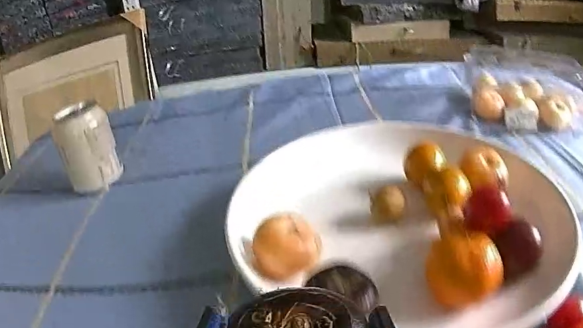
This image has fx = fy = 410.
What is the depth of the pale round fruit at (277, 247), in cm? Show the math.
Physical size ≈ 4.4 cm
Edge pixels: (253, 260), (314, 230)
Size in the image = √((314 − 253)² + (260 − 230)²) = 68 px
Distance from the camera = focal length × physical size ÷ size in the image = 410 × 4.4 ÷ 68 = 26.5 cm
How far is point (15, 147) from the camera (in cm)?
123.7
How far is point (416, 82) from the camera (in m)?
0.572
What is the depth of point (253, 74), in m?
1.356
